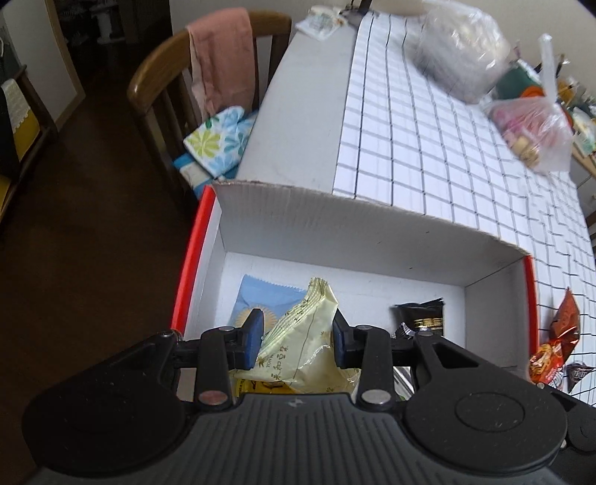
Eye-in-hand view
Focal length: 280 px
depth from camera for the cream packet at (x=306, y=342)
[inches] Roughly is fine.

5 in

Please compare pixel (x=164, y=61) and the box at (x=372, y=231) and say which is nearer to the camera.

the box at (x=372, y=231)

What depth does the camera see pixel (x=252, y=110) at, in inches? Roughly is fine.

25 in

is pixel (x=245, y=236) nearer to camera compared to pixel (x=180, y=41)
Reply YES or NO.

YES

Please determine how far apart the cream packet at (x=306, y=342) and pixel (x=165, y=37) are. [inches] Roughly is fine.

101 in

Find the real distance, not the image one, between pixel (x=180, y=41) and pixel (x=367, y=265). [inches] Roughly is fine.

20 in

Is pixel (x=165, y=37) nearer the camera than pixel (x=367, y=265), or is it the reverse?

pixel (x=367, y=265)

